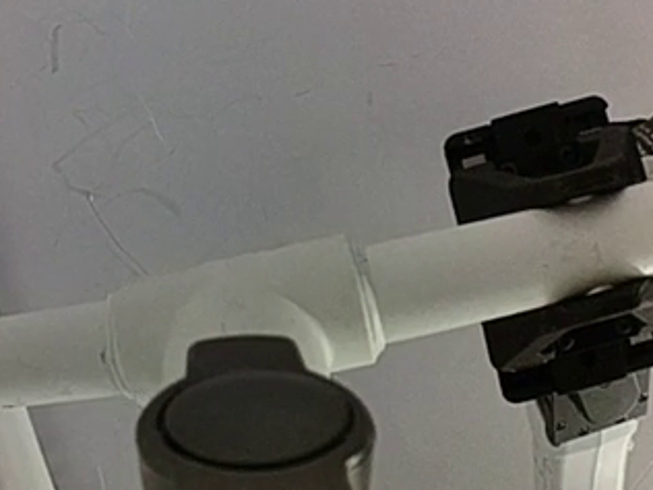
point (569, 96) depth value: 24.1 in
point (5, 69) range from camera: 23.7 in
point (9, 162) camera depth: 24.2 in
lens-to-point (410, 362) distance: 25.6 in
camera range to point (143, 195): 24.6 in
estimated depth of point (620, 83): 24.0 in
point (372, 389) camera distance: 25.7 in
